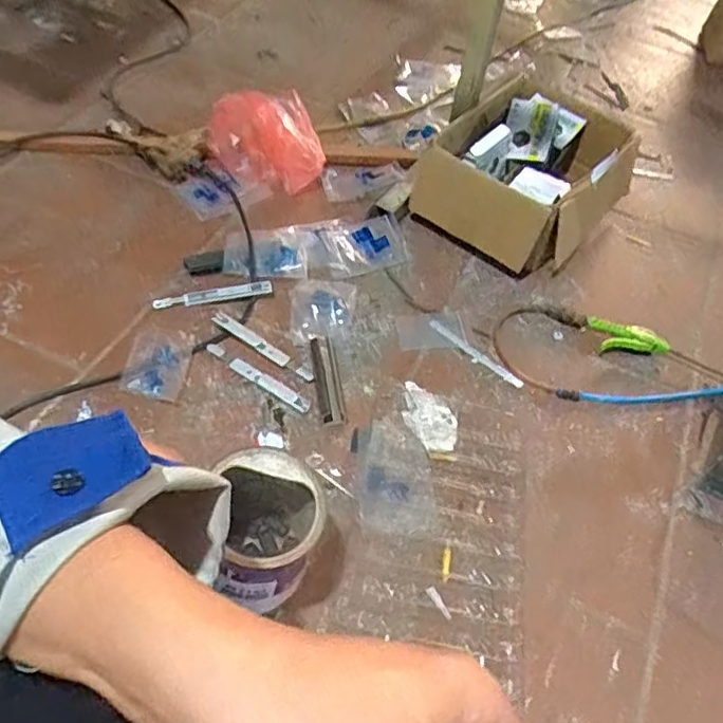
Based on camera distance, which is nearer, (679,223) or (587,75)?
(679,223)

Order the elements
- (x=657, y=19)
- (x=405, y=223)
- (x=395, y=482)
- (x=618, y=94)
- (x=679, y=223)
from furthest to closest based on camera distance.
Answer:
(x=657, y=19)
(x=618, y=94)
(x=679, y=223)
(x=405, y=223)
(x=395, y=482)

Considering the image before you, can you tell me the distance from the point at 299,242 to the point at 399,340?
0.238 m

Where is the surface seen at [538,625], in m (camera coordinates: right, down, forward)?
(0.207, 0.308, 0.772)

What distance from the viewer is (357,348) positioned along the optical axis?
99.6 centimetres

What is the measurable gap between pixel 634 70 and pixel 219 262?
117.9cm

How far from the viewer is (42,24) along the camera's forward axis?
61.53 inches

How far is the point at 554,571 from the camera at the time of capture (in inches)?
32.07

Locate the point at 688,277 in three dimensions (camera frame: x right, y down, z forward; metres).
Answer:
(0.593, -0.152, 1.198)

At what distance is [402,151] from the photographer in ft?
4.053

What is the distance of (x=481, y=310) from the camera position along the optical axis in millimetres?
1065

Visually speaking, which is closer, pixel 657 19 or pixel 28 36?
pixel 28 36

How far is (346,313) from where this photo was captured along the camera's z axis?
40.09 inches

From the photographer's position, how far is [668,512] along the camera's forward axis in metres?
0.881

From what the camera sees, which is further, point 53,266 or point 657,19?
point 657,19

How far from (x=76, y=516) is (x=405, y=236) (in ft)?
3.086

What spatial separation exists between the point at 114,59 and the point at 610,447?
3.892ft

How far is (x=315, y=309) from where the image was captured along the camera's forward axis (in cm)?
101.0

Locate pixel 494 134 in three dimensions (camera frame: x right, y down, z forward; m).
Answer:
(0.222, -0.380, 1.108)

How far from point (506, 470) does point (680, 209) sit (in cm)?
75.4

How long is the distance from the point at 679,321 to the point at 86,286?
0.982 m

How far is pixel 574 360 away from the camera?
102.5 centimetres

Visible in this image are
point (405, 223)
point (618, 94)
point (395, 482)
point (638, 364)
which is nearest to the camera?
point (395, 482)
